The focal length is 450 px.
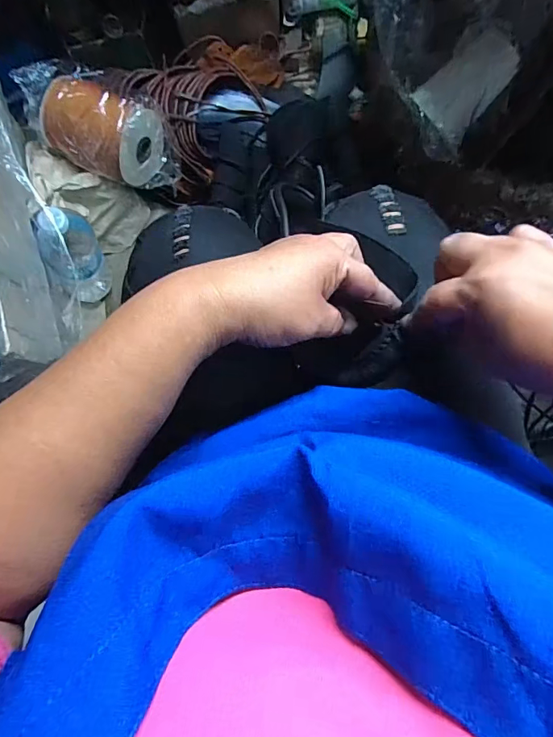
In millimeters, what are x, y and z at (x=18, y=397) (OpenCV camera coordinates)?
(-124, 14, 217)

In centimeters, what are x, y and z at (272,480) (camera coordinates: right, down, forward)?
(-0.2, 4.1, 16.3)

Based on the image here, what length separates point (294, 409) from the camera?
0.303 metres

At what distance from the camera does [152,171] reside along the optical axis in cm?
68.8

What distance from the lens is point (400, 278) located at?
0.321 metres

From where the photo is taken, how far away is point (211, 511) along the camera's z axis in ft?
0.519

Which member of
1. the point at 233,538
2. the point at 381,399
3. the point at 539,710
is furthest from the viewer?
the point at 381,399

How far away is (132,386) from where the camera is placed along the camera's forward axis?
0.221 metres

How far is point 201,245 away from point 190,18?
23.71 inches

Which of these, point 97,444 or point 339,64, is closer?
point 97,444

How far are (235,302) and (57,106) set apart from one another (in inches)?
21.98

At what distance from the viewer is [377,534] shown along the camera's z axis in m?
0.144

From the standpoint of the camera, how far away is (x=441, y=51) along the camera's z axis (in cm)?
45.3

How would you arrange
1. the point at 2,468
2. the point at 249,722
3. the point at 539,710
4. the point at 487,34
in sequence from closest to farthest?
the point at 539,710, the point at 249,722, the point at 2,468, the point at 487,34

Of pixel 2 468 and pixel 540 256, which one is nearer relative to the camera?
pixel 2 468

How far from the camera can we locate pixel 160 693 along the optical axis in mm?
137

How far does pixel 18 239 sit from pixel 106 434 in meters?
0.433

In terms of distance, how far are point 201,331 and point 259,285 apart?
0.133 ft

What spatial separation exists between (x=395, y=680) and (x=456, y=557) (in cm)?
4.8

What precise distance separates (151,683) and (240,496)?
2.39 inches

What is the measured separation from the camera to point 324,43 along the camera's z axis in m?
0.755

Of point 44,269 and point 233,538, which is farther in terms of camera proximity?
point 44,269

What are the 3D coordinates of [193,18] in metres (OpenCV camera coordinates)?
(-0.132, -0.560, 0.719)
